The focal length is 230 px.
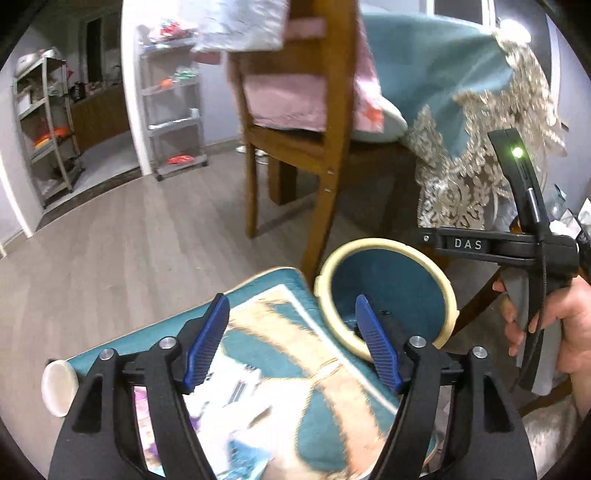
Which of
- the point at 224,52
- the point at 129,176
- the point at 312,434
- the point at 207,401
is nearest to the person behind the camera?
the point at 312,434

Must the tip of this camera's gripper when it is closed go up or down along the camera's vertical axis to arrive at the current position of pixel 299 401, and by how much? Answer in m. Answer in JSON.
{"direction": "down", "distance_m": 0.181}

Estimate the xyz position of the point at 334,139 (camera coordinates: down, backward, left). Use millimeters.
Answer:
(-178, -365, -72)

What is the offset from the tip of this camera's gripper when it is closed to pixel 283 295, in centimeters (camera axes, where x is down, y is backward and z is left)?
(5.5, -24.3, 1.6)

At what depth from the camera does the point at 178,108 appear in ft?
3.618

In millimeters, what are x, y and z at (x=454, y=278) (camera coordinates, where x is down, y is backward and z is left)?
(142, -701, -613)

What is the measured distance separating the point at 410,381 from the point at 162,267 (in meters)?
0.815

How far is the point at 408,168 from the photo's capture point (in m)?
0.542

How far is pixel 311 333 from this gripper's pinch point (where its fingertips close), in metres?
0.223

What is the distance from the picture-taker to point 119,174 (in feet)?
4.275

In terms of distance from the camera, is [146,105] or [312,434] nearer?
[312,434]

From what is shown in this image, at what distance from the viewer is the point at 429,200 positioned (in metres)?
0.410

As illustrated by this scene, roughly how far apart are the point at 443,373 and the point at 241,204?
99.7 cm

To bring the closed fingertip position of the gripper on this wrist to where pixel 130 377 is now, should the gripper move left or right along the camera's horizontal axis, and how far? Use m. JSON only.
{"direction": "left", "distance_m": 0.062}

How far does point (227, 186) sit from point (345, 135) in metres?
0.871

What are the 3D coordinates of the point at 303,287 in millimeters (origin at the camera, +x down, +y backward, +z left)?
(81, -400, -19)

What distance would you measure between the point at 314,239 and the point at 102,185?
164.3cm

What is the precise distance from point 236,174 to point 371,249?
3.193ft

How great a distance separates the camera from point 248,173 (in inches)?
26.66

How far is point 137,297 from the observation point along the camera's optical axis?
0.603 m

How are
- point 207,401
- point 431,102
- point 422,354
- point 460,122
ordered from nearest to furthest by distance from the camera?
point 422,354
point 207,401
point 460,122
point 431,102

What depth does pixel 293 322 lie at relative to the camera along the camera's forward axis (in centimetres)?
33.9

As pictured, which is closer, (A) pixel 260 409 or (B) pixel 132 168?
(A) pixel 260 409

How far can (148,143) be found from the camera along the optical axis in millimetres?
1127

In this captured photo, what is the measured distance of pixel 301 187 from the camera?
1100mm

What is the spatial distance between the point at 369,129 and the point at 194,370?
1.253 ft

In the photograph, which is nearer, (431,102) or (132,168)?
(431,102)
